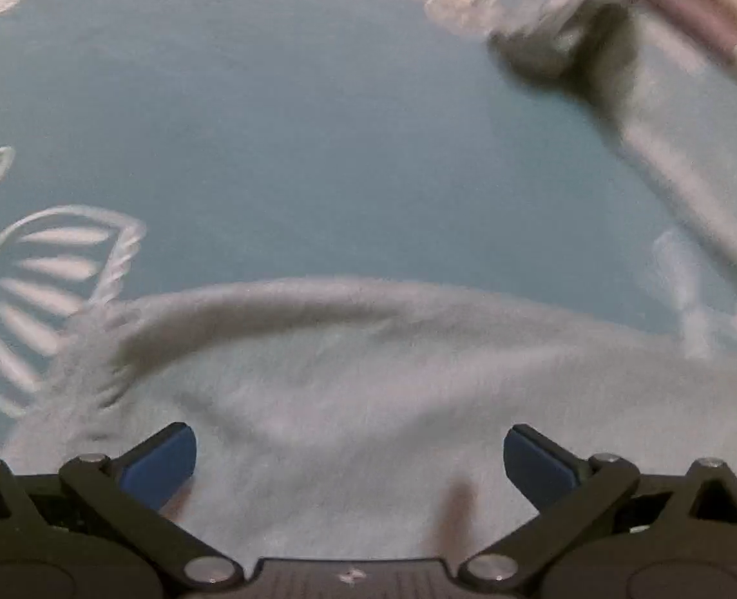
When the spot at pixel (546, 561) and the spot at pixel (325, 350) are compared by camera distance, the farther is the spot at pixel (325, 350).
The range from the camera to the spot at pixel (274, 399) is seventeen centimetres.
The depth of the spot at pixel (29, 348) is sixteen centimetres.
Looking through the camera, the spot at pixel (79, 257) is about eighteen centimetres away.
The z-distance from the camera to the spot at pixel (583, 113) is thirty-four centimetres.
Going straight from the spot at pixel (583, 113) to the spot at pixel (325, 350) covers thirty centimetres.
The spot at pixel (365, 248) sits twenty-two centimetres from the camera.
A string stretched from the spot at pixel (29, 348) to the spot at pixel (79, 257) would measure five centimetres.
